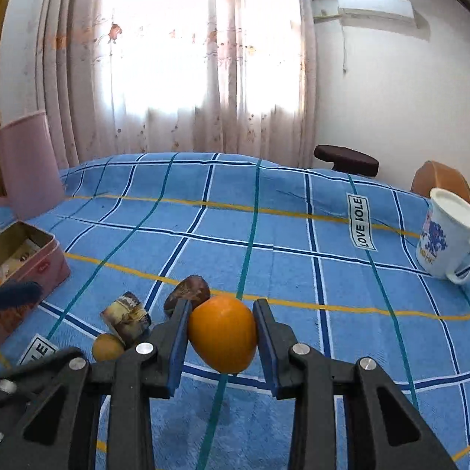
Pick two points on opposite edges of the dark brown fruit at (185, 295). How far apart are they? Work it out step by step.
Real size ~ 4.1 cm
Edges: (164, 310), (206, 282)
Size in the image = sqrt((206 - 164)**2 + (310 - 282)**2) = 50 px
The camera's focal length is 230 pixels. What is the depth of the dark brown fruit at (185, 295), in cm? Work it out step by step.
Depth = focal length * real size / size in the image = 230 * 4.1 / 50 = 18.9 cm
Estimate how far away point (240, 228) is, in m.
0.290
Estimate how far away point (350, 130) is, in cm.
181.6
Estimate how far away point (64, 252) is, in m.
0.252
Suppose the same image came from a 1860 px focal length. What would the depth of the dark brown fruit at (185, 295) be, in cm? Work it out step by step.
Depth = focal length * real size / size in the image = 1860 * 4.1 / 50 = 152.5 cm
